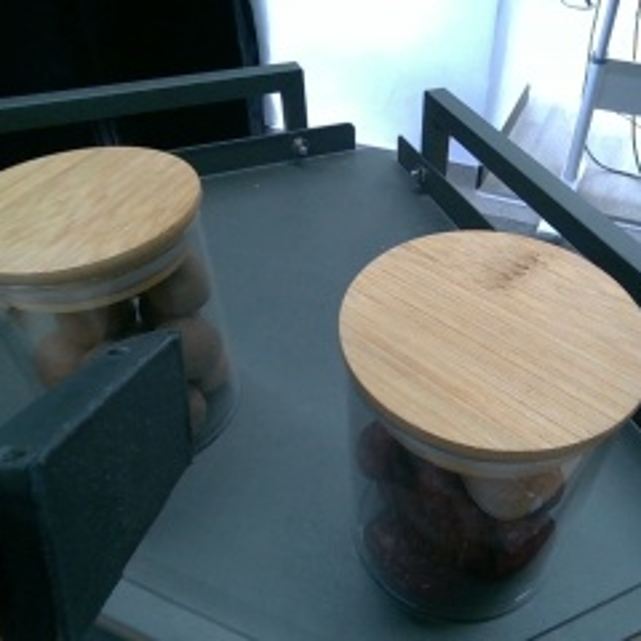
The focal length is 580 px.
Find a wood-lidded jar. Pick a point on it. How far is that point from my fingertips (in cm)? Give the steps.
Where the fingertips would meet: at (443, 356), depth ≈ 11.2 cm
Wood-lidded jar: at (495, 332), depth ≈ 11.7 cm
Forward = object depth - fingertip depth = 11.7 - 11.2 = 0.5 cm
Right of the fingertips ≈ 1.1 cm
Down from the fingertips ≈ -0.5 cm
Distance = √(forward² + right² + down²) = √(0.5² + 1.1² + (-0.5)²) = 1.3 cm
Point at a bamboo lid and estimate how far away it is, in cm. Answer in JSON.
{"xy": [70, 220], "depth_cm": 14.2}
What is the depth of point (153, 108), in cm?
29.0
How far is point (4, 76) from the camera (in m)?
1.27
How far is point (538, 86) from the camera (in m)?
2.55
